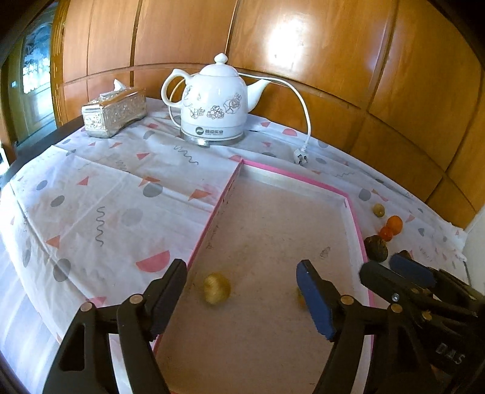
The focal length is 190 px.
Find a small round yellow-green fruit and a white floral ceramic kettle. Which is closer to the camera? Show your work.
Small round yellow-green fruit: at (216, 288), depth ≈ 13.9 cm
White floral ceramic kettle: at (214, 105), depth ≈ 30.7 cm
Comparison: 13.9 < 30.7
Closer to the camera: small round yellow-green fruit
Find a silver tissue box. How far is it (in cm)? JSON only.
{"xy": [114, 112], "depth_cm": 33.1}
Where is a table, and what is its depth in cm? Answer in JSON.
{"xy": [100, 194], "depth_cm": 22.3}
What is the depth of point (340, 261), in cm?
20.9
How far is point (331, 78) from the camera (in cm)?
33.1
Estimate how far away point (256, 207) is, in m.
0.251
